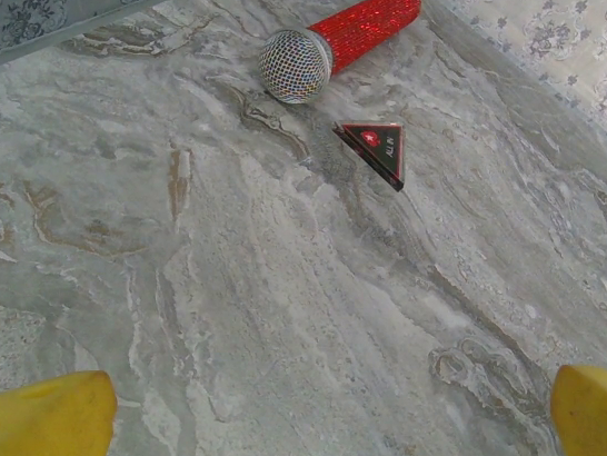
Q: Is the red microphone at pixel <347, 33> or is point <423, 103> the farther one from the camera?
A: point <423, 103>
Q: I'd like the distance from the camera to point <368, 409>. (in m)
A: 0.229 m
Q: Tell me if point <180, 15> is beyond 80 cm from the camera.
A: no
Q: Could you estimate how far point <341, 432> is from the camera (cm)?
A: 21.8 cm
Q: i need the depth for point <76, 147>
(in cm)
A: 24.1 cm
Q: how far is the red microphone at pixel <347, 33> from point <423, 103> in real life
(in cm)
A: 10.5 cm
